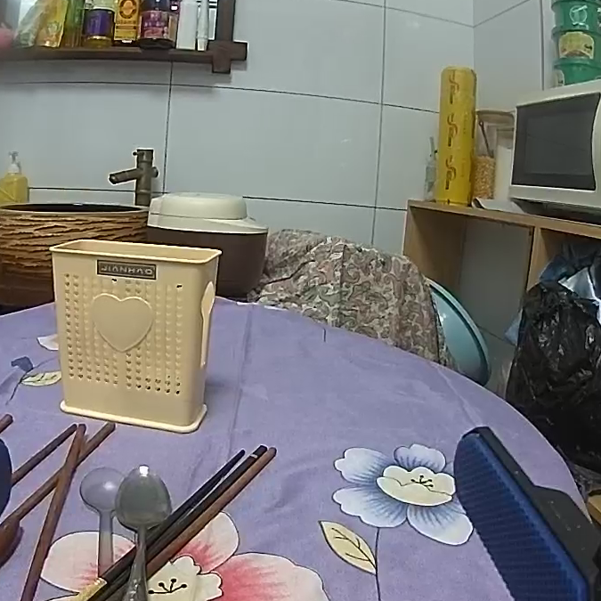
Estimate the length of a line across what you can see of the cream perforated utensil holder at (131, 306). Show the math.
Physical size ~ 13.5 cm
Opposite edges: (58, 328), (208, 341)
Size in the image = sqrt((208 - 58)**2 + (341 - 328)**2) = 151 px
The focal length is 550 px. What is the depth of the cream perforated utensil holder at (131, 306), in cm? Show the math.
Depth = focal length * physical size / size in the image = 550 * 13.5 / 151 = 49.2 cm
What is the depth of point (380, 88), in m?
1.45
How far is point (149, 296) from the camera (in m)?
0.45
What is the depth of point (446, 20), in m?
1.42
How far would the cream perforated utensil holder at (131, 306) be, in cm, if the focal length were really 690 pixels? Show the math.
Depth = focal length * physical size / size in the image = 690 * 13.5 / 151 = 61.7 cm
